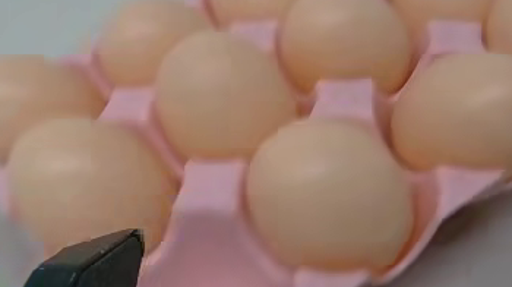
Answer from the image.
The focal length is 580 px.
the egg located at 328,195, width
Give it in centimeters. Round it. 4
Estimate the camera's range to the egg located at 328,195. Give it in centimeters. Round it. 13
